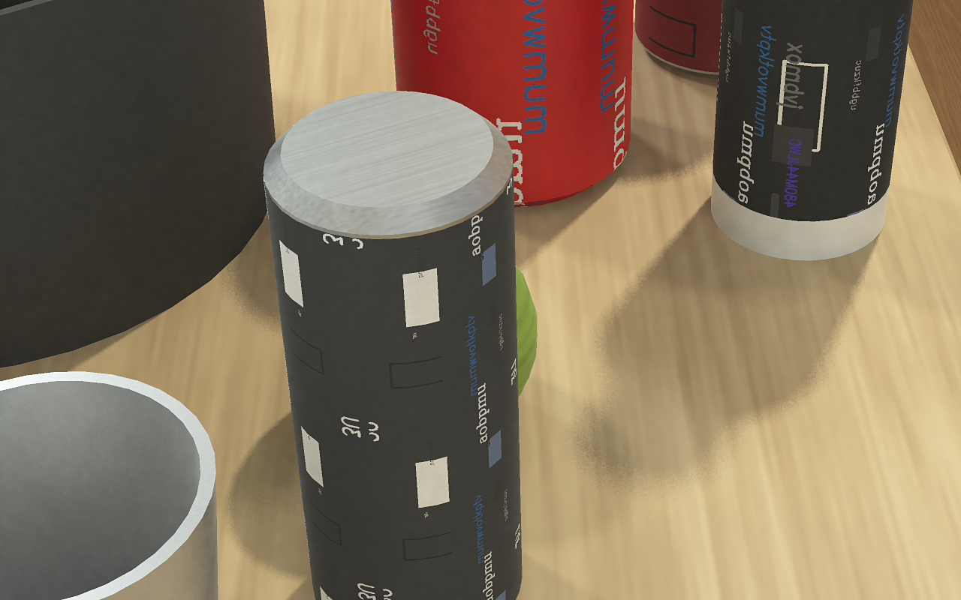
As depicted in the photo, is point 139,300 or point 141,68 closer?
point 141,68

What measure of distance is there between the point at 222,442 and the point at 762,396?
0.503 ft

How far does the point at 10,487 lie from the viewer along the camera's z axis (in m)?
0.395

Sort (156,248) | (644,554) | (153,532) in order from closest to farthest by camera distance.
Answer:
(153,532) → (644,554) → (156,248)

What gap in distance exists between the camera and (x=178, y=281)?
1.862ft

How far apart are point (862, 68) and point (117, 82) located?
0.213 metres

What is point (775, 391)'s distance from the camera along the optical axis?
53.0cm

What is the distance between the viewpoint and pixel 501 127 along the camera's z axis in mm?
581

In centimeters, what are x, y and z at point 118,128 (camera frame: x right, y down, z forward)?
(-10.2, -4.8, 52.2)

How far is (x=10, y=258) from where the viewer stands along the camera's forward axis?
527mm

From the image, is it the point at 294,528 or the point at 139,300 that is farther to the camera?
the point at 139,300

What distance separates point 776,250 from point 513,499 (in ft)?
0.568

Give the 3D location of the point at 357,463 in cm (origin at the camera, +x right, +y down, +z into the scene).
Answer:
(-2.7, 3.6, 41.4)

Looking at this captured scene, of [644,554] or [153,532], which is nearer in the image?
[153,532]

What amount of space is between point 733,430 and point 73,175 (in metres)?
0.198

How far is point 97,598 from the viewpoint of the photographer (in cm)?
33.6

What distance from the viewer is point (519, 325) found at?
491mm

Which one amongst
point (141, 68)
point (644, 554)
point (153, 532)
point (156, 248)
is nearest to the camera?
point (153, 532)

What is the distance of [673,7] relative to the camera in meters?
0.653

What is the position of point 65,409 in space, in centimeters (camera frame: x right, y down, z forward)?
(-8.7, 2.3, 38.9)

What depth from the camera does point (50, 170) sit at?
1.692ft

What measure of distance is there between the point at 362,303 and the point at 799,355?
0.198m

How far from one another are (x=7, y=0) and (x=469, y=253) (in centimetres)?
36.1
